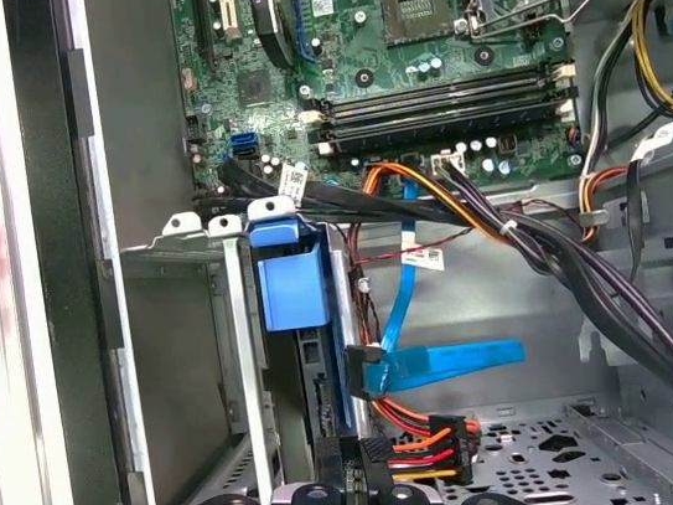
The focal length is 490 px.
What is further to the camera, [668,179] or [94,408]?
[668,179]

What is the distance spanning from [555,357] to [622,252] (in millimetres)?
97

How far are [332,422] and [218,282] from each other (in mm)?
178

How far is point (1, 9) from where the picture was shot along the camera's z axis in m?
0.171

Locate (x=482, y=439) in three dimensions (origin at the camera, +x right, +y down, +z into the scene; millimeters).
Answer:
(87, 112, 290)

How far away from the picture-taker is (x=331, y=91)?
12.59 inches

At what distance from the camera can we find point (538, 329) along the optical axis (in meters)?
0.321

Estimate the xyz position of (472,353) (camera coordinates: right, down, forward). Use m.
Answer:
(0.044, 0.032, 0.158)

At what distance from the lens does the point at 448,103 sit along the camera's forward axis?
304 mm

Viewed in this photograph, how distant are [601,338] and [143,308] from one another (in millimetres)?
236

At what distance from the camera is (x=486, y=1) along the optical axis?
0.307 metres

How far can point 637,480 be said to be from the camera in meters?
0.215

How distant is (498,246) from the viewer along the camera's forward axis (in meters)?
0.327

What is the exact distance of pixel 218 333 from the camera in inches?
13.09

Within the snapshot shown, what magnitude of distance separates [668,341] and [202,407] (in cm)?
23.2

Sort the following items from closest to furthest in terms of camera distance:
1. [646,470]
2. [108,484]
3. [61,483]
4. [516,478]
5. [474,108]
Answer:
[108,484]
[646,470]
[516,478]
[474,108]
[61,483]

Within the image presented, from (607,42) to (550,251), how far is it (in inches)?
6.23

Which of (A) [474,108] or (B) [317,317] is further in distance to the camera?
(A) [474,108]

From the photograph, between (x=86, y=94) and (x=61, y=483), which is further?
(x=61, y=483)

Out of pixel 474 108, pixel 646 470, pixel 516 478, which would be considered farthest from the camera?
pixel 474 108

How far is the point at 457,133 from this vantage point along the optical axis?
0.302m

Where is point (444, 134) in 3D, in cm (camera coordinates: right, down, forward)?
(6.5, -7.1, 30.2)

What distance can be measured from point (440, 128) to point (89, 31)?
19.0 centimetres
